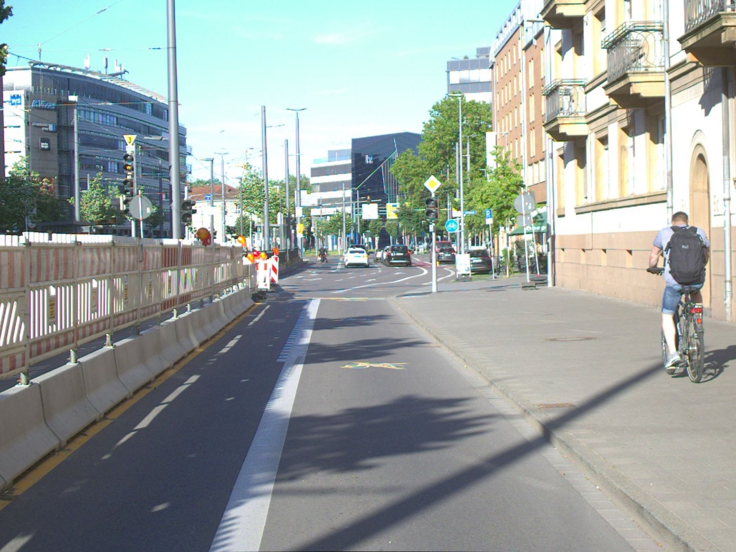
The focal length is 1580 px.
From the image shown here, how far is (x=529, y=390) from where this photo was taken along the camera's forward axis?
639 inches

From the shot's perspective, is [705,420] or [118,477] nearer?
[118,477]

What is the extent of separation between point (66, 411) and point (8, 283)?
197 cm

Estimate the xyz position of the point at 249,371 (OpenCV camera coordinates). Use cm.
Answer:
(-147, 117, 1951)

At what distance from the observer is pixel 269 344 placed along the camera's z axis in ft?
80.5

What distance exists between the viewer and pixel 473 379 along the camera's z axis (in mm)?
18333

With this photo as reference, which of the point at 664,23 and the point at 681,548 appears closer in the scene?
the point at 681,548

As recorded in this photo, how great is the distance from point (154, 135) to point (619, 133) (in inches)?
510

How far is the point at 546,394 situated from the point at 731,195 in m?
12.7

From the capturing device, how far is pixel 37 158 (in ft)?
254

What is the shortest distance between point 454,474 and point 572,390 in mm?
5356

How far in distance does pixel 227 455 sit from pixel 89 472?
1.24 metres

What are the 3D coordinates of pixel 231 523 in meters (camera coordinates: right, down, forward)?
(-0.77, 1.39, 8.92)

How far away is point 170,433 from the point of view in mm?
12922

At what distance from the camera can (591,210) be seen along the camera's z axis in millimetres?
44182

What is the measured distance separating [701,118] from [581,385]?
562 inches

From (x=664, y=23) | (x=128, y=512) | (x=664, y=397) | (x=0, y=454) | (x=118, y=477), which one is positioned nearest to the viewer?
(x=128, y=512)

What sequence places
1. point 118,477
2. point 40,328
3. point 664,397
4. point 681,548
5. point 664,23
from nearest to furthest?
1. point 681,548
2. point 118,477
3. point 40,328
4. point 664,397
5. point 664,23

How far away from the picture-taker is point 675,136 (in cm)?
3346

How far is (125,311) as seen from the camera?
15.8 metres

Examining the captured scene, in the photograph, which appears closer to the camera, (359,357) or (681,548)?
(681,548)

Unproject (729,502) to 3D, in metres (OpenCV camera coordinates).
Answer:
(2.08, 1.30, 9.11)

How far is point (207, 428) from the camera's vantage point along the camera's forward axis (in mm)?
13386
